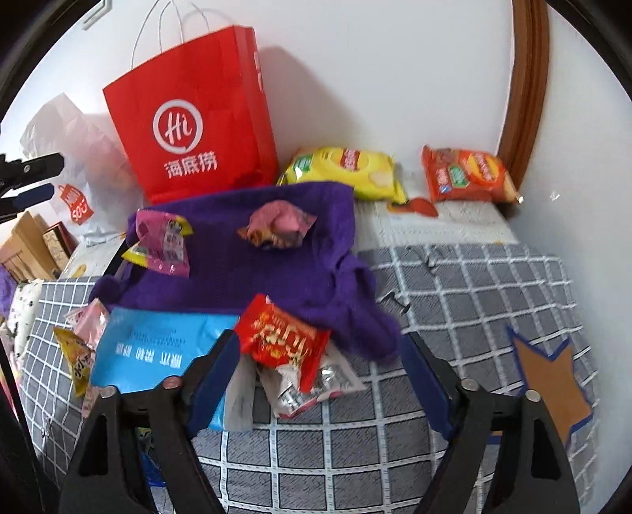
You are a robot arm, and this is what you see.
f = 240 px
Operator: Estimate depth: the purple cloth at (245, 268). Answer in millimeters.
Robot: approximately 270 millimeters
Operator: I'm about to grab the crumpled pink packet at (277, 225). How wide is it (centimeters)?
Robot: approximately 6.3 centimeters
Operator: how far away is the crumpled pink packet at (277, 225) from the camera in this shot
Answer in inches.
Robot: approximately 10.1 inches
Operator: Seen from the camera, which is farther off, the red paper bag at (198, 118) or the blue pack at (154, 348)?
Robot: the red paper bag
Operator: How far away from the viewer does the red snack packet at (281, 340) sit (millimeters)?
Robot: approximately 161 millimeters
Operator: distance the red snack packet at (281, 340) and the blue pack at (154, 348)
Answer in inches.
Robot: approximately 4.0 inches
